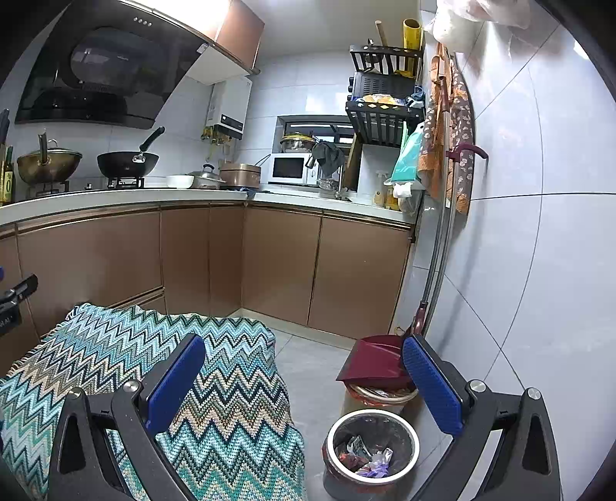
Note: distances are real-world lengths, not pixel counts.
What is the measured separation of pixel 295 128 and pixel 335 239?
1.286 meters

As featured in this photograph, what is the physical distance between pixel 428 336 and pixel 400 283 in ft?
1.061

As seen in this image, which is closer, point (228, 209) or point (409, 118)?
point (409, 118)

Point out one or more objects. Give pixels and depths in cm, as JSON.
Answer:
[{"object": "broom handle", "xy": [435, 246], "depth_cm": 60.5}, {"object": "microwave", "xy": [288, 168], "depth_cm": 170.9}, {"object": "round trash bin", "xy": [371, 446], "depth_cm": 56.0}, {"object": "dark red dustpan", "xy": [375, 360], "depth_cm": 77.1}]

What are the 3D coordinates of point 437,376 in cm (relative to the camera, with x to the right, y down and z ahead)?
(5.3, 4.3, 7.7)

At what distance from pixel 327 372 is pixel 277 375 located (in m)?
0.742

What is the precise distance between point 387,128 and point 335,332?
1.214 meters

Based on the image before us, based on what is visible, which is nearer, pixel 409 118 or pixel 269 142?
pixel 409 118

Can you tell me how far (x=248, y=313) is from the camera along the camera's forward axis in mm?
1468

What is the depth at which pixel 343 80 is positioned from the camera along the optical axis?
142.1 centimetres

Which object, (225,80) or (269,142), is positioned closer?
(225,80)

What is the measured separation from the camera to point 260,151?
178.0cm

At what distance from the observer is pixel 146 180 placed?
112.3cm

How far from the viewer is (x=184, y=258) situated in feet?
3.079

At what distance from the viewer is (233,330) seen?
1.860ft

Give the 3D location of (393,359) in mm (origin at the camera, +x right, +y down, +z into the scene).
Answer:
(324, 332, 778)

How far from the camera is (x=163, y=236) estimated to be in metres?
0.797

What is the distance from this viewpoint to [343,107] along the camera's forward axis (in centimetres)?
149.5
